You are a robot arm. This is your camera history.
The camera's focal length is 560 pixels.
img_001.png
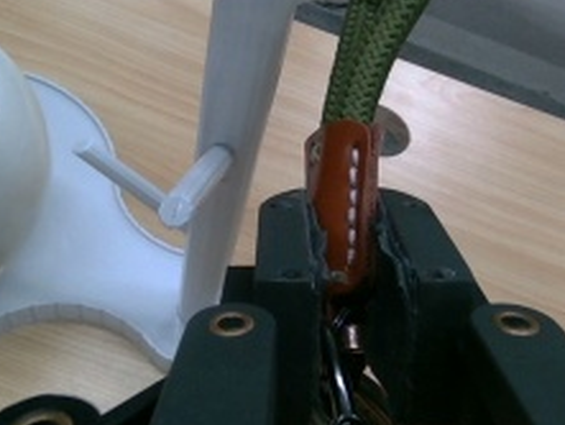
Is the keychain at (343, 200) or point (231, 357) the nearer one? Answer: Point (231, 357)
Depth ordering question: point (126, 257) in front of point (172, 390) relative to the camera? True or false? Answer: False
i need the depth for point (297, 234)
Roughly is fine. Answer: Around 9cm
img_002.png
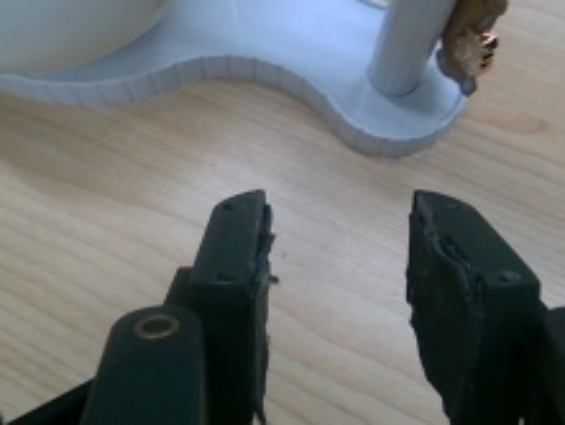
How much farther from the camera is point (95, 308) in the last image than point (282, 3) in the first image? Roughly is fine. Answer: 8cm
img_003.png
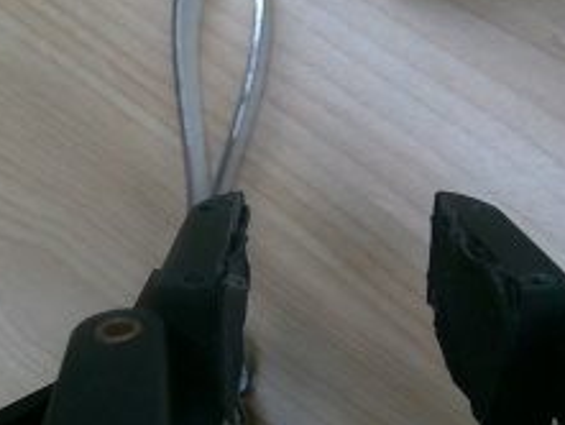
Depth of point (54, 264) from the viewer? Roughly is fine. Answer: Around 14cm
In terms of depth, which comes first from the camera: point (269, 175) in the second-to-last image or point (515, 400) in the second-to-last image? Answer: Point (515, 400) in the second-to-last image
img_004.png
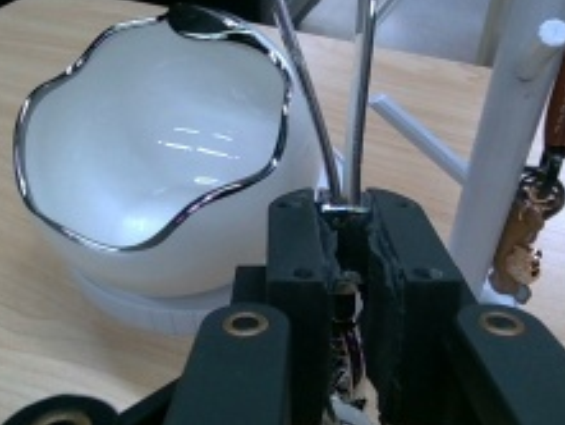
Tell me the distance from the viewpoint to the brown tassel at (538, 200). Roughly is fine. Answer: Around 21cm
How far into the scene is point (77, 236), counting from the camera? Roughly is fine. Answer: Around 21cm
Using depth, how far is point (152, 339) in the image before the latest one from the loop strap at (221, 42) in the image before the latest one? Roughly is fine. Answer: Around 9cm
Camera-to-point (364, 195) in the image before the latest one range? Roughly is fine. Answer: Around 14cm
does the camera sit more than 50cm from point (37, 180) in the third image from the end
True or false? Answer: False
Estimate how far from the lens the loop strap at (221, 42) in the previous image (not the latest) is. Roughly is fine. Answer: Around 14cm
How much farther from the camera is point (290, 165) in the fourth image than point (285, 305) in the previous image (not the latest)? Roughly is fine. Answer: 8cm
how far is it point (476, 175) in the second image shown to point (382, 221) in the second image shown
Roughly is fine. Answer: Around 4cm
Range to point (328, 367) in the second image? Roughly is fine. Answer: Around 20cm
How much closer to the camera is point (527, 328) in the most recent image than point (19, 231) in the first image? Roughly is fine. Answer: 15cm
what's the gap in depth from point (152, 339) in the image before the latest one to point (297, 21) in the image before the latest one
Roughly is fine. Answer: Around 7cm
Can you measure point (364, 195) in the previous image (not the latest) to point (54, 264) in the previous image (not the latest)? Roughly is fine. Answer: Around 8cm
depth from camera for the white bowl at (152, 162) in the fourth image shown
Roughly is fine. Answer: Around 30cm
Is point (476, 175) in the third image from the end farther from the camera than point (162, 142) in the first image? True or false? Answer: False
